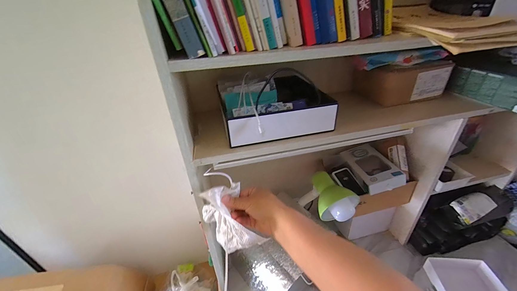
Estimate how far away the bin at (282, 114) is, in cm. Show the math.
Edge pixels: (224, 122), (338, 102)
Actual size: about 24.5 cm
Size in pixels = sqrt((338 - 224)^2 + (122 - 102)^2) = 116 px
Focal length: about 220 px
Depth = focal length * actual size / size in pixels = 220 * 24.5 / 116 = 46.5 cm
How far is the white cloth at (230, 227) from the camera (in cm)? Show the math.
Edge pixels: (213, 187), (245, 248)
Actual size: about 12.0 cm
Size in pixels = sqrt((245 - 213)^2 + (248 - 187)^2) = 69 px
Depth = focal length * actual size / size in pixels = 220 * 12.0 / 69 = 38.3 cm
